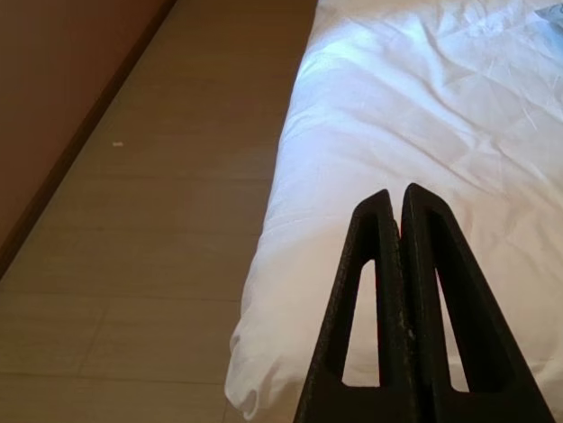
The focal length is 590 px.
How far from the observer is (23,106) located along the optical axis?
1.46m

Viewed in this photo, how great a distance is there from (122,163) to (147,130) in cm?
15.2

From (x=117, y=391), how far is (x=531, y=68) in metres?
0.91

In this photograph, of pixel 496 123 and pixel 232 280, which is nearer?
pixel 496 123

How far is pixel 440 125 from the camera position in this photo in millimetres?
651

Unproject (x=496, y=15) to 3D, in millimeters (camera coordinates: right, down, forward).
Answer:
(325, -295, 844)

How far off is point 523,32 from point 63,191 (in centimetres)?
120.5

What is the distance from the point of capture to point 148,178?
61.90 inches

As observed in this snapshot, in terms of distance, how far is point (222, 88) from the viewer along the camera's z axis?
1.86 meters

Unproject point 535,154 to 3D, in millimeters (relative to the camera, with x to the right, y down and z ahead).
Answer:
(276, -62, 599)

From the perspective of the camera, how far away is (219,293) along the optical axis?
1.26 m

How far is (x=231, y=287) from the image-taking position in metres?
1.27

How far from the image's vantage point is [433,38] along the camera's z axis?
805mm

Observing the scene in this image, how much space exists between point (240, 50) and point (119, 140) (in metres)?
0.57

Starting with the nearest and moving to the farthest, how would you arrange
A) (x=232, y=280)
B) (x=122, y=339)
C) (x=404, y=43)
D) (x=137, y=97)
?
(x=404, y=43) → (x=122, y=339) → (x=232, y=280) → (x=137, y=97)

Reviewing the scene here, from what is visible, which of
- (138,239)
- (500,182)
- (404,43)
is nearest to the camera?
(500,182)

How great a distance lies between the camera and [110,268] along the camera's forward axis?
1349mm

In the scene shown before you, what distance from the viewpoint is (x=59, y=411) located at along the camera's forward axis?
1100 millimetres

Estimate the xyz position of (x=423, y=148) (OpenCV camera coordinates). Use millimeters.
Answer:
(157, -70, 622)

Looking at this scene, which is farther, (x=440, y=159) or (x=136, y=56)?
(x=136, y=56)

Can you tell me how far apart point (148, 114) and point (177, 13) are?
0.68 m

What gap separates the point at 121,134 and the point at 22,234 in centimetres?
43.0

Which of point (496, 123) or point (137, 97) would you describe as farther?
point (137, 97)
